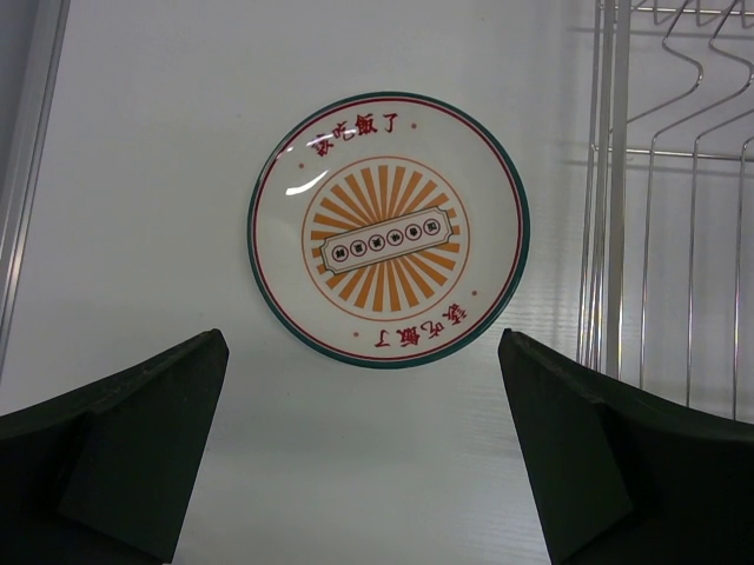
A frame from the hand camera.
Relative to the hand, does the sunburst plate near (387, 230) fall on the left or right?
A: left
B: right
B
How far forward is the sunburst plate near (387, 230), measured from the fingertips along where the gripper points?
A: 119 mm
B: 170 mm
B
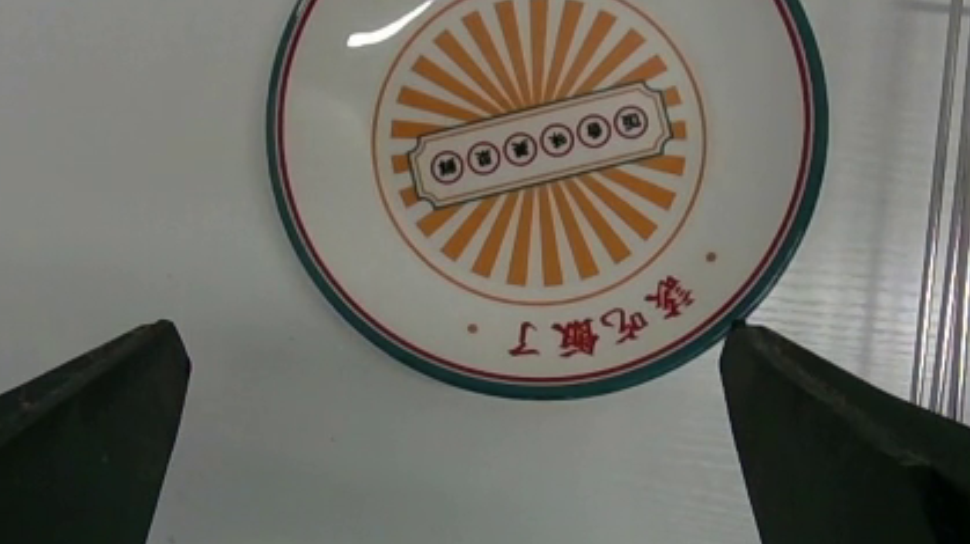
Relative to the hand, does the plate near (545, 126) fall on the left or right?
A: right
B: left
A
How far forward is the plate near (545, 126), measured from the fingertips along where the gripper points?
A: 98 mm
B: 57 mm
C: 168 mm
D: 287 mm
C
